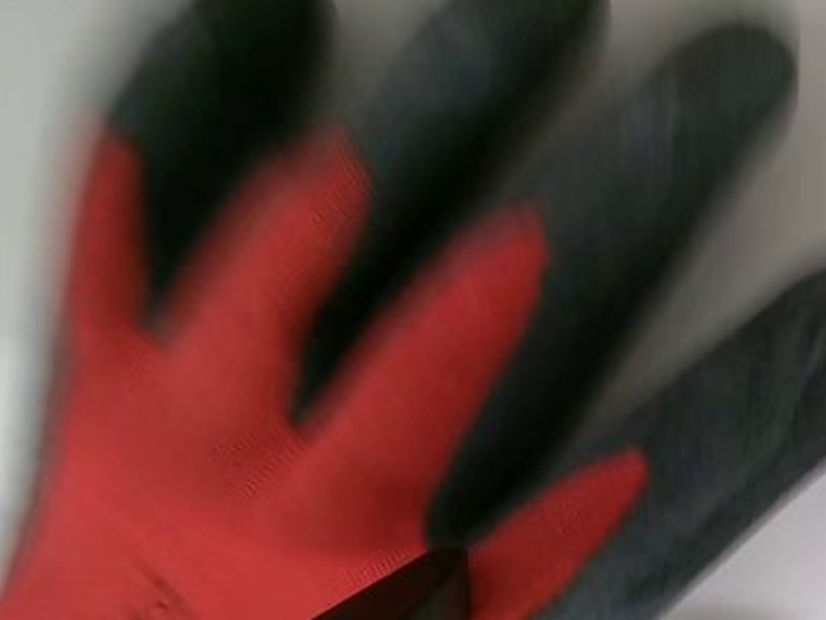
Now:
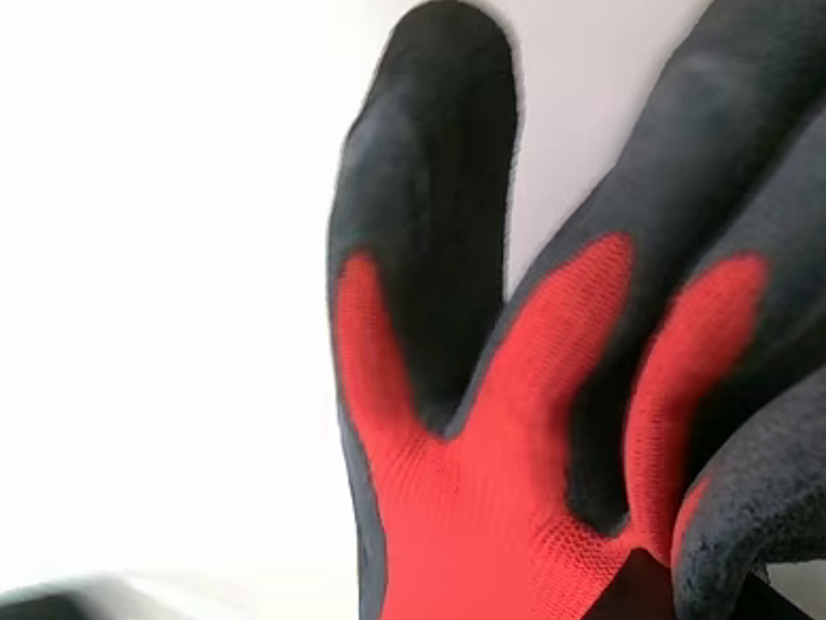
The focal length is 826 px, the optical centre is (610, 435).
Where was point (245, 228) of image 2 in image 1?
out of view
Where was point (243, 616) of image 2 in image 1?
out of view
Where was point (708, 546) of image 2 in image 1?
moved
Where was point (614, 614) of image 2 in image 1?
on the gripper
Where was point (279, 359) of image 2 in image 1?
out of view
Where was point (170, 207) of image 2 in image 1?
out of view
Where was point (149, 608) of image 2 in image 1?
out of view
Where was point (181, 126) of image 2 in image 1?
out of view
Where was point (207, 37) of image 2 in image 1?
out of view
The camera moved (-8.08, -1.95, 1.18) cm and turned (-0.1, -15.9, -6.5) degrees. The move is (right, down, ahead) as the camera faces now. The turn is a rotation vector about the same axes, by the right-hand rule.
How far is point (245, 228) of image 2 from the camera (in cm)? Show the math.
In image 1: out of view, so can't triangulate
Estimated depth ≈ 19.7 cm
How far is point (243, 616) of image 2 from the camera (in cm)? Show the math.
In image 1: out of view, so can't triangulate
Estimated depth ≈ 21.7 cm
